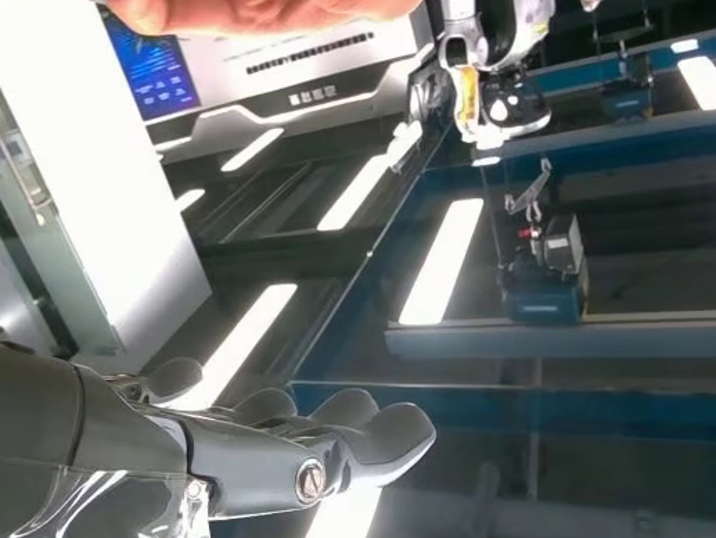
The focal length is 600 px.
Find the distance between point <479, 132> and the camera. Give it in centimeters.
Roughly 209.9 cm from the viewpoint.

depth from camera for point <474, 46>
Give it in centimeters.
Looks like 176.9 cm.

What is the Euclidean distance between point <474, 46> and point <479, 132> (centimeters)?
Roughly 38.2 cm in a straight line.

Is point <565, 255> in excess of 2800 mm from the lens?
no

